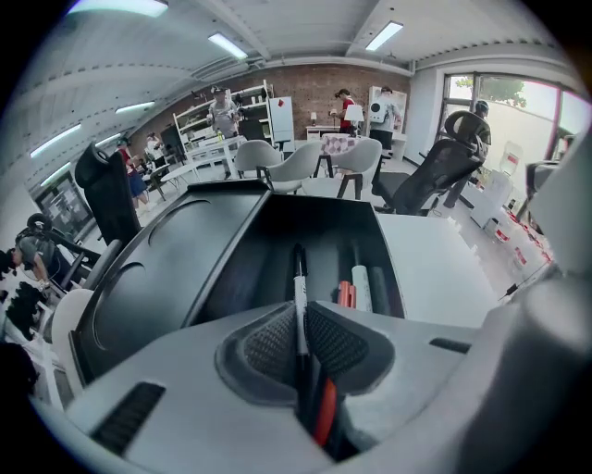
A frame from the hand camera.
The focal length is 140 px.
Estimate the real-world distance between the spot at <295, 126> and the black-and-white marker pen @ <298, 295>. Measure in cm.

about 431.9 centimetres

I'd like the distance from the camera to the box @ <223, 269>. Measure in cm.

about 8.7 centimetres

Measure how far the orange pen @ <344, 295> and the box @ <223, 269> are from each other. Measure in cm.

about 10.4 centimetres

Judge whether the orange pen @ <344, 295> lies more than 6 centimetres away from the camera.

yes

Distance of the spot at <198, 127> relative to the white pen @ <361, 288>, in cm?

about 488.8 centimetres

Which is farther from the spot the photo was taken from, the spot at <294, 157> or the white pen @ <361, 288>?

the spot at <294, 157>

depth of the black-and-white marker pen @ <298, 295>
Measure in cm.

about 11.3 centimetres

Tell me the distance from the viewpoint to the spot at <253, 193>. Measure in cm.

about 15.2 centimetres

